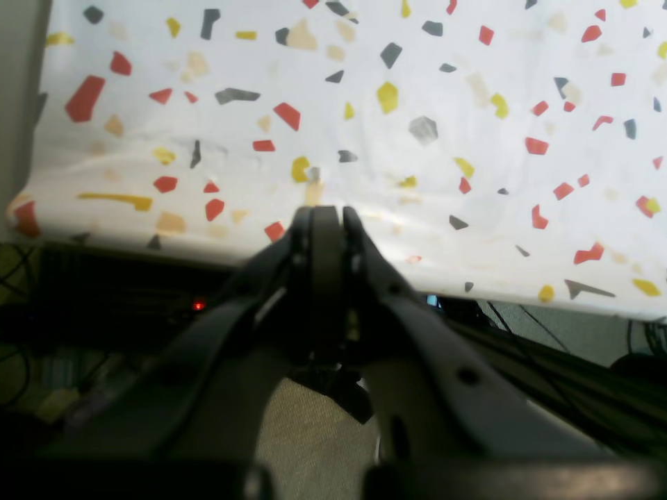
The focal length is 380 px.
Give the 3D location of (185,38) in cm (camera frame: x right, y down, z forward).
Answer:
(-6.8, -9.7, 17.1)

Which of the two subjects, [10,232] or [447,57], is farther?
[447,57]

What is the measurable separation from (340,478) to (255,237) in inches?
35.57

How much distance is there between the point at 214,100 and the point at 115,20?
0.174 feet

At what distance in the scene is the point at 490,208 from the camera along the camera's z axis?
190 mm

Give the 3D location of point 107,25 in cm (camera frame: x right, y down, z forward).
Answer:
(-9.9, -9.8, 16.2)

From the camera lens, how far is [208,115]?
17.2cm

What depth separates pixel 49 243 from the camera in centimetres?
15.1

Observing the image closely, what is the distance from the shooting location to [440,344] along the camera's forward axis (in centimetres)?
7.1

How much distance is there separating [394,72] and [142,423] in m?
0.182

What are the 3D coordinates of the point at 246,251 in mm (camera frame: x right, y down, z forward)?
(-38, 1, 164)

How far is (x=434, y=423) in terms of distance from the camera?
6.2 centimetres

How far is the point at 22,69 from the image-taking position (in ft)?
0.536

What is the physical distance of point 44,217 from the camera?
5.71 inches

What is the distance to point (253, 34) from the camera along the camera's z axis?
0.176 metres

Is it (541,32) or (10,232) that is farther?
(541,32)

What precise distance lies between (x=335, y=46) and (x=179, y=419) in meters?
0.178

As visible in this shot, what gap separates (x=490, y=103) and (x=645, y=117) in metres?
0.087

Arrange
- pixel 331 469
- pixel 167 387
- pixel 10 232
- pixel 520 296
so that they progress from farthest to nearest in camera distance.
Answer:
pixel 331 469, pixel 520 296, pixel 10 232, pixel 167 387

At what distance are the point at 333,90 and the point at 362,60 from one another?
0.068 ft

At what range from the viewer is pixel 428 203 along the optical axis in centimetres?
18.6

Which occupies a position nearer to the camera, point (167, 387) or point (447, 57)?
point (167, 387)

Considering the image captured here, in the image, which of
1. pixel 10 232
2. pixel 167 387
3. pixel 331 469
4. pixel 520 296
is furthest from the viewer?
pixel 331 469
